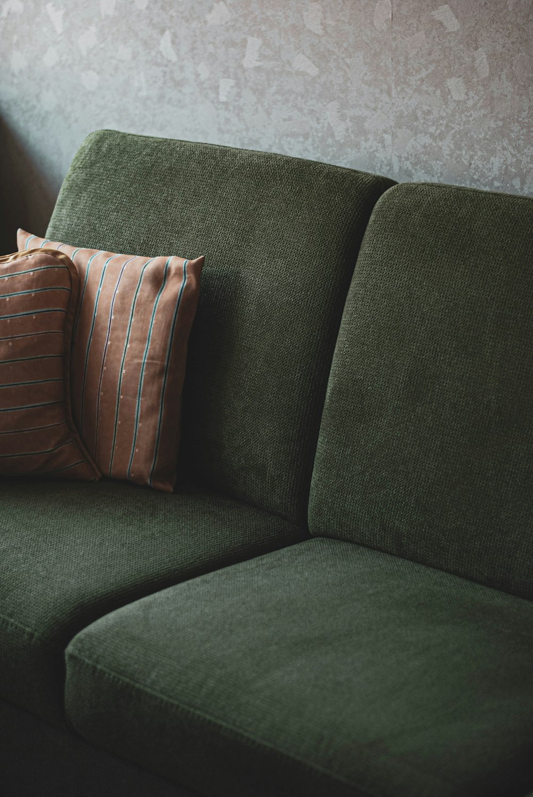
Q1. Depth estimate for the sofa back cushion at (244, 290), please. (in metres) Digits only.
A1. 2.3

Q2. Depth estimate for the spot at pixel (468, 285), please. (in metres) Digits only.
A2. 2.1

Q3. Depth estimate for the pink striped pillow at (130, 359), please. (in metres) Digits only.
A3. 2.2

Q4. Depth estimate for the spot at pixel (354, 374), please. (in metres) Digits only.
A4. 2.1

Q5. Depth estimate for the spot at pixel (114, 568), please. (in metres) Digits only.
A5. 2.0

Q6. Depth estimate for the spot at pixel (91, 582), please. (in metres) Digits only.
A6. 2.0

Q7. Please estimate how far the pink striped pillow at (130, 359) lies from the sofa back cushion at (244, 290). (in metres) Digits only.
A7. 0.2

